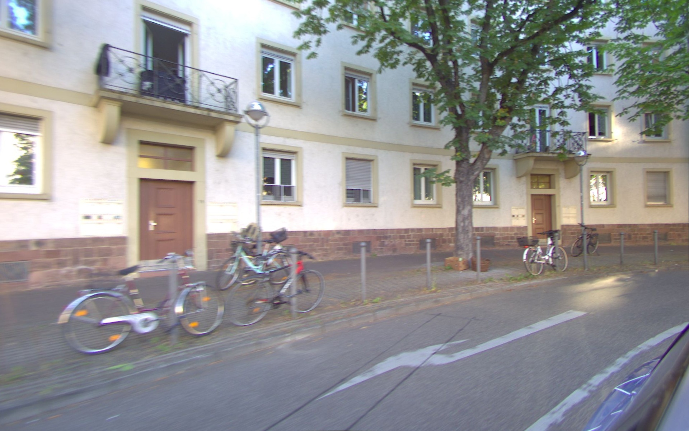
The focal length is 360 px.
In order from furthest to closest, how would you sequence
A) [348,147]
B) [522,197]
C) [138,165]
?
[522,197]
[348,147]
[138,165]

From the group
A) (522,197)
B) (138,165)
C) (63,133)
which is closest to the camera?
(63,133)

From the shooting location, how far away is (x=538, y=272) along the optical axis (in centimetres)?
896

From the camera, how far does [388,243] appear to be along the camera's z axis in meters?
12.9

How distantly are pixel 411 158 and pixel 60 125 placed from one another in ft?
34.6

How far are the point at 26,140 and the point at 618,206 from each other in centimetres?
2165

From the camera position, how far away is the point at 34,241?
23.4 ft

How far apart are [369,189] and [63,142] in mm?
8735

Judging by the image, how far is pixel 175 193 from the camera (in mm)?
9291

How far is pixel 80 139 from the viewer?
778cm

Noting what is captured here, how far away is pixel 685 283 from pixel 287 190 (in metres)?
10.1

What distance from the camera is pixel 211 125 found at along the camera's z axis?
380 inches

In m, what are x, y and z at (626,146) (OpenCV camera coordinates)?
(13.42, -2.93, 16.70)

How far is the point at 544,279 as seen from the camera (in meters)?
8.32

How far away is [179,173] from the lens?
9139mm

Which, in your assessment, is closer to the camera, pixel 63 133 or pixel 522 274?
pixel 63 133

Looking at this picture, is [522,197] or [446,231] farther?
[522,197]

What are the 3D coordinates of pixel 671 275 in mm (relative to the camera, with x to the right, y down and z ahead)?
(8319, 1536, 8928)

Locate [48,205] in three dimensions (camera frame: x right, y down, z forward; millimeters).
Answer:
(-6037, -108, 7386)

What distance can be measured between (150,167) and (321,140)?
517 centimetres

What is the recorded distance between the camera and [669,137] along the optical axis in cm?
1685

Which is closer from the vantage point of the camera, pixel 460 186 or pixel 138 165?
pixel 138 165

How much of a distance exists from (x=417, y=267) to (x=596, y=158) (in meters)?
12.4
